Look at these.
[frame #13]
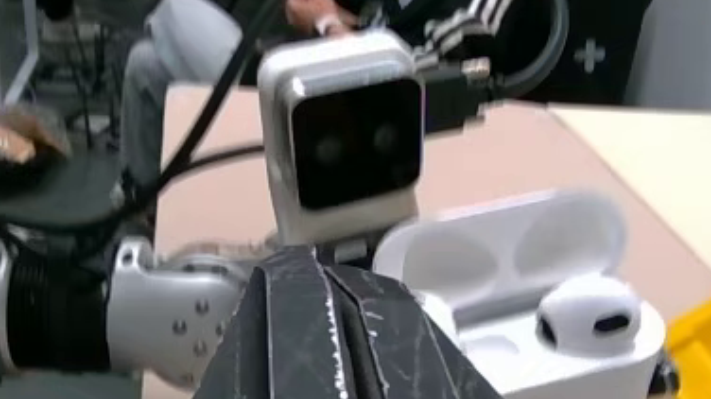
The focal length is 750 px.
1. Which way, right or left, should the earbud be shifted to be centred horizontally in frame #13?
left
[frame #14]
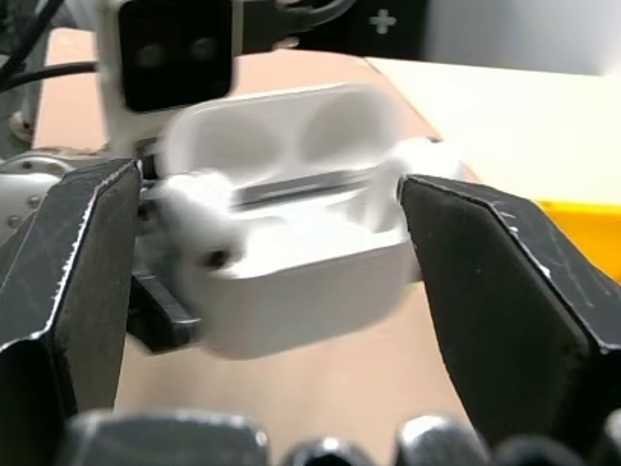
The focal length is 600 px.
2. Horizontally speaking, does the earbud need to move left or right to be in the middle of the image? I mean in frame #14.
right
